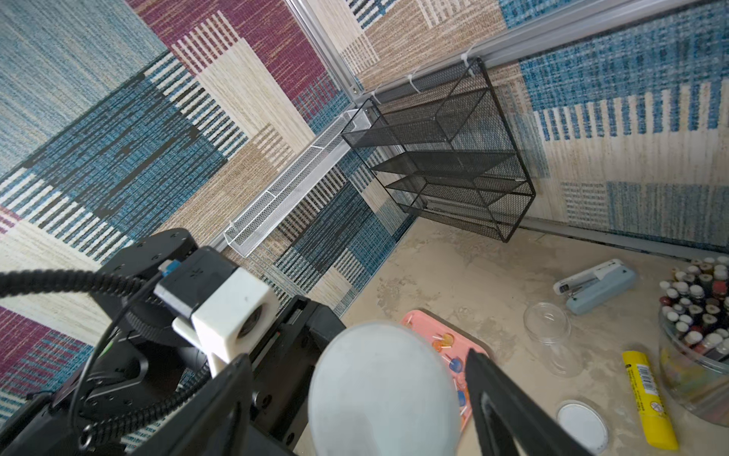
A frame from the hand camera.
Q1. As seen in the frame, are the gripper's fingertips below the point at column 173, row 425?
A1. No

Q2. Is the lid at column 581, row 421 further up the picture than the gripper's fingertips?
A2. No

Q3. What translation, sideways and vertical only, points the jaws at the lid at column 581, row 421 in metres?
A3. Right: 0.302 m, then down: 0.294 m

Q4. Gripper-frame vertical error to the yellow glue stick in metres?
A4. Down: 0.239 m

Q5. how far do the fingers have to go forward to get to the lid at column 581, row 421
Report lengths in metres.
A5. 0.142 m

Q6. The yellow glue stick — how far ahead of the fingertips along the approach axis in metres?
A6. 0.118 m

